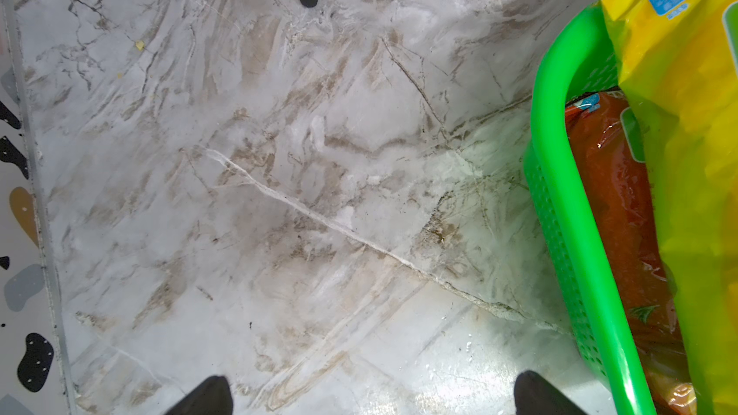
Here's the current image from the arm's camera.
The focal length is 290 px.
1. Would the hand remain short of the basket located at column 575, row 72 following a 9 cm forward move along its axis?
Yep
2. Do we move right or left to line up with the basket located at column 575, row 72?
right
